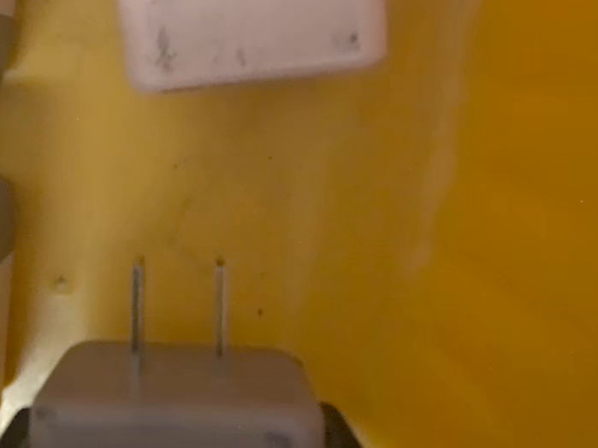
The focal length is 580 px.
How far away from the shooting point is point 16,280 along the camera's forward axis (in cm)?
11.2

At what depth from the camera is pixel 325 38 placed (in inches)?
3.25

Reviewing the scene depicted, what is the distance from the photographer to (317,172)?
11.5cm

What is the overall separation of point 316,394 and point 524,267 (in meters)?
0.05

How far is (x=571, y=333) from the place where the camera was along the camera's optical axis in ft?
0.30

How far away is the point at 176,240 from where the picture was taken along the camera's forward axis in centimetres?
11.5

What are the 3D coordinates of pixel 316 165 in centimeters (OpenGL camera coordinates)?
(0.3, 1.1, -11.5)

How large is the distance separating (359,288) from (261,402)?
4.3cm

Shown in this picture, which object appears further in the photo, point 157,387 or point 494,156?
point 494,156

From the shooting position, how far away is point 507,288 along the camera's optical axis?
0.338 ft

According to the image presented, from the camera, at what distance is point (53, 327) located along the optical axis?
0.12 m

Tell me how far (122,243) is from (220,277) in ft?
0.07

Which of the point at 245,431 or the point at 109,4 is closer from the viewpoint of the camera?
the point at 245,431

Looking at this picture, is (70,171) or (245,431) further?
(70,171)

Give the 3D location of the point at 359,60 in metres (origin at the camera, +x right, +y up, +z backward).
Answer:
(0.008, 0.023, -0.084)

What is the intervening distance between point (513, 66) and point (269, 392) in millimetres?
64

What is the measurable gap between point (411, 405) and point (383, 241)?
0.03m

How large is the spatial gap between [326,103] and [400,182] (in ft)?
0.07

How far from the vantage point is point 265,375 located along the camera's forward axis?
91 millimetres

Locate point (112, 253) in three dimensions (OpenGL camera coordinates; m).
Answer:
(-0.038, -0.005, -0.114)

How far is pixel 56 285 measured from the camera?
11.4 cm
